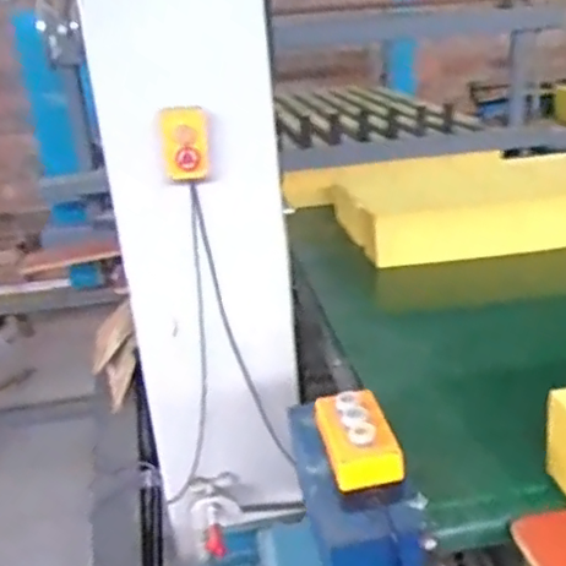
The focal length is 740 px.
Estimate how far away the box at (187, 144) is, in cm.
129.7
